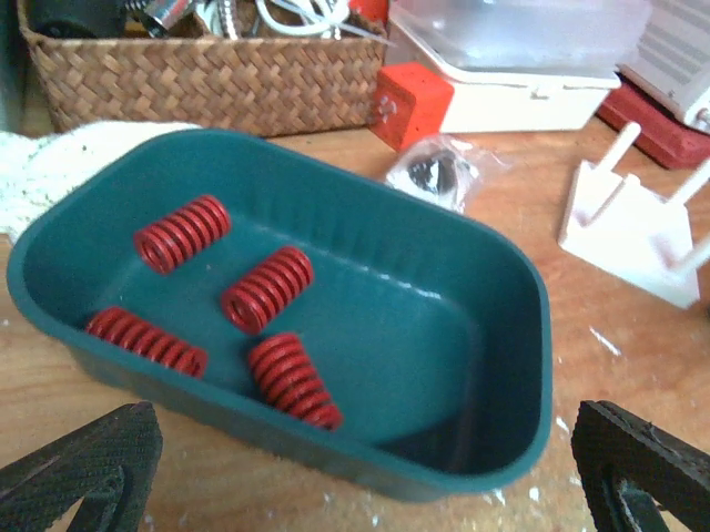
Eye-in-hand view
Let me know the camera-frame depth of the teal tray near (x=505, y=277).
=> 26.3 cm
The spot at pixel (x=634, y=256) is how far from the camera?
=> 37.5 cm
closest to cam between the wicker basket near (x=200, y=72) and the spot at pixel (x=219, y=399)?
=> the spot at pixel (x=219, y=399)
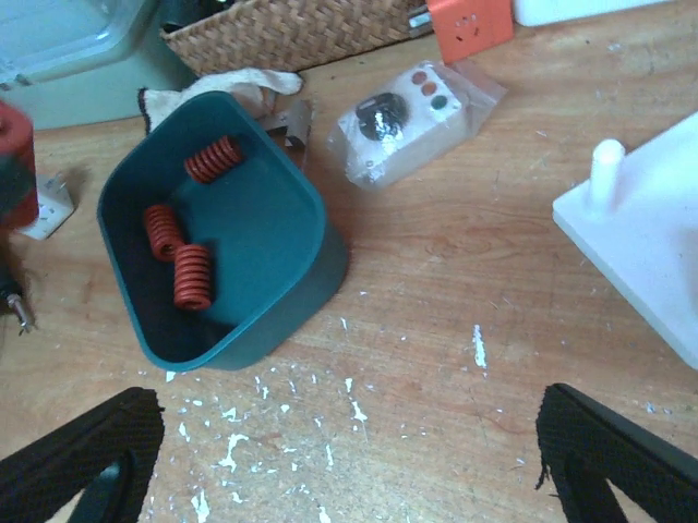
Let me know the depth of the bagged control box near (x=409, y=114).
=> 31.1 cm
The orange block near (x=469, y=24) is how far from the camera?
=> 33.3 cm
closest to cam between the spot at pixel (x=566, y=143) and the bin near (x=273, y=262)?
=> the spot at pixel (x=566, y=143)
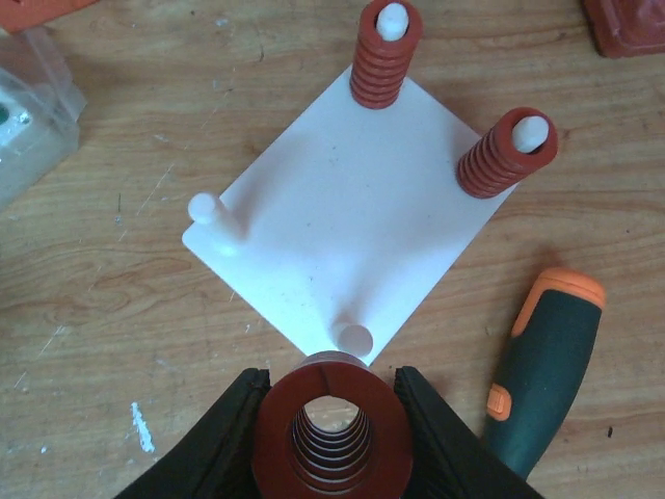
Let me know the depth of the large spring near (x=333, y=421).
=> 21.7 cm
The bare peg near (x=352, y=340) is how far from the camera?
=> 15.5 cm
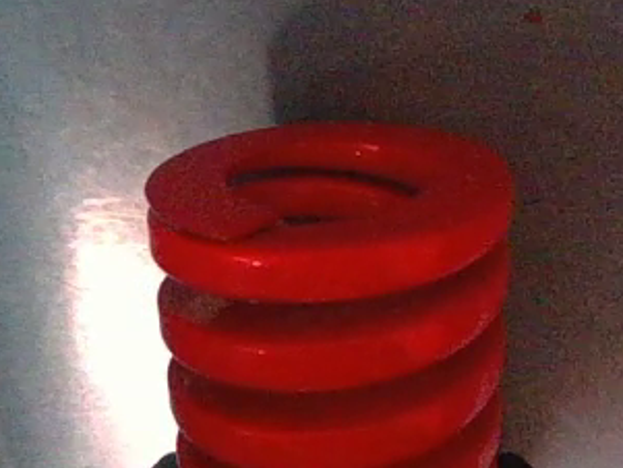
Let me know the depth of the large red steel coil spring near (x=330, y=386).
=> 5.8 cm
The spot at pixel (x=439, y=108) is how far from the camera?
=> 8.6 cm
